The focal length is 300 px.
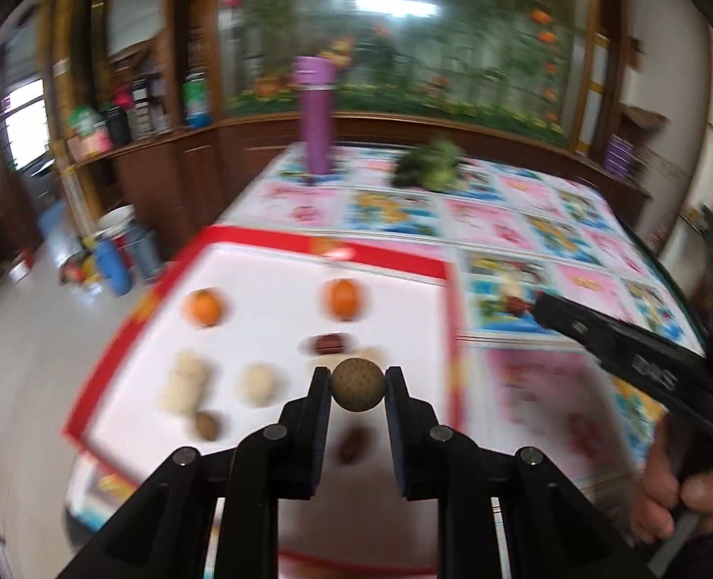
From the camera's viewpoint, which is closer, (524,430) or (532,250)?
(524,430)

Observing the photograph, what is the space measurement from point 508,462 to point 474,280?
263 mm

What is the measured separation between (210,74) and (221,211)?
73.7 cm

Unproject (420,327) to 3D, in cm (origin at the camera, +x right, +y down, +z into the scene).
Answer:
(5.5, 3.2, 25.2)

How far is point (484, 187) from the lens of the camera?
20.23 inches

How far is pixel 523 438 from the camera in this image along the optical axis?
17.7 centimetres

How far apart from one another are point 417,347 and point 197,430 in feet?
0.57

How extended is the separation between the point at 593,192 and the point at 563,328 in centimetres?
68.4

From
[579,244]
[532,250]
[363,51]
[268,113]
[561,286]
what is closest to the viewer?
[561,286]

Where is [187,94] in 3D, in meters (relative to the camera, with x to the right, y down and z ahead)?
(-0.776, -0.914, 1.004)

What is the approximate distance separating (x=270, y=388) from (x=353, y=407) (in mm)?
91

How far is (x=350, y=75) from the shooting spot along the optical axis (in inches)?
43.08

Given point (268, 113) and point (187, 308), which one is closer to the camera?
point (187, 308)

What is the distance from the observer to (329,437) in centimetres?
17.3

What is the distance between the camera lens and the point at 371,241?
0.35m

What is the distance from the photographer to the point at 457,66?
102.8 centimetres

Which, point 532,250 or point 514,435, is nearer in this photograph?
point 514,435

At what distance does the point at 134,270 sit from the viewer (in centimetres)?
138.3

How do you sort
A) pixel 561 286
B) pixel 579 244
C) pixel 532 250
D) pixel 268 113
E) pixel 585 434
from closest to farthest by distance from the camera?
pixel 585 434 → pixel 561 286 → pixel 532 250 → pixel 579 244 → pixel 268 113

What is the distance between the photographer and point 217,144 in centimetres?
121.7

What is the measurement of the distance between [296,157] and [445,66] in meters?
1.03

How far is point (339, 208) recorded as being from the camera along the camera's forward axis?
0.42 meters

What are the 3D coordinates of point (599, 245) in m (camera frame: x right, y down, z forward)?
(0.436, -0.085, 0.403)
